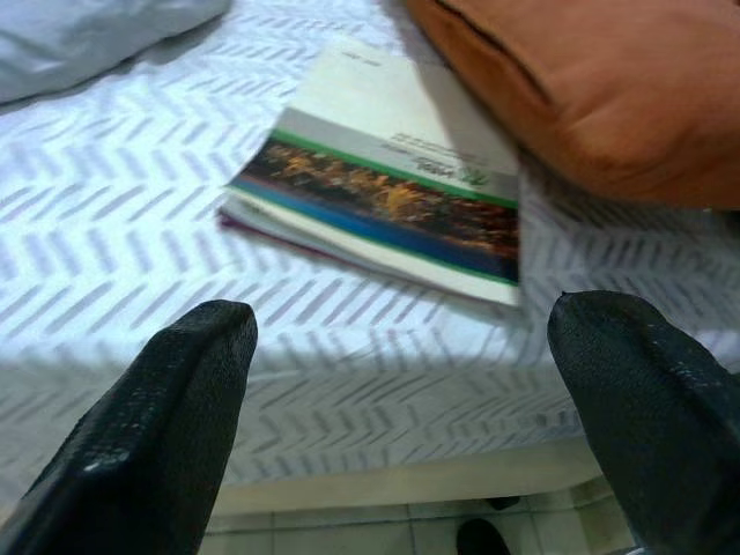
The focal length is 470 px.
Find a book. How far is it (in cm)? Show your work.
Location: (386, 191)
Edge pixels: (274, 125), (517, 202)
Span in the image = sqrt((517 - 274)^2 + (202 - 125)^2) = 255 px
Physical span ≈ 19.7 cm
Distance from the camera = focal length * physical span / span in the image = 470 * 19.7 / 255 = 36.3 cm
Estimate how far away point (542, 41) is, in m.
0.31
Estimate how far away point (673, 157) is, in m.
0.23
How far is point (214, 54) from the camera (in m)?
0.42
